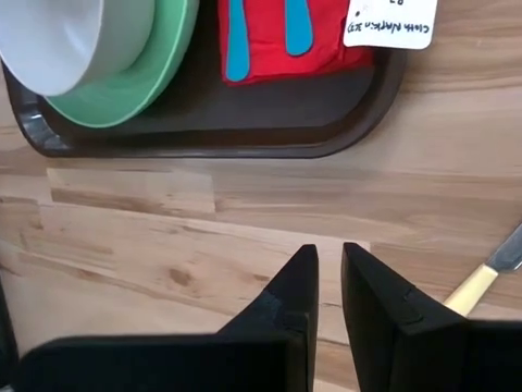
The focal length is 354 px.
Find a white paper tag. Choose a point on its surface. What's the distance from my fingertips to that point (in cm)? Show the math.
Where the fingertips would meet: at (326, 257), depth ≈ 10.9 cm
White paper tag: at (391, 22), depth ≈ 19.2 cm
Ahead = object depth − fingertip depth = 19.2 − 10.9 = 8.3 cm
Right of the fingertips ≈ 4.4 cm
Down from the fingertips ≈ -11.4 cm
Distance = √(ahead² + right² + down²) = √(8.3² + 4.4² + (-11.4)²) = 14.8 cm
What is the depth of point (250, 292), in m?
0.324
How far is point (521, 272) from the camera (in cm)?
21.3
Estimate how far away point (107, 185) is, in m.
0.396
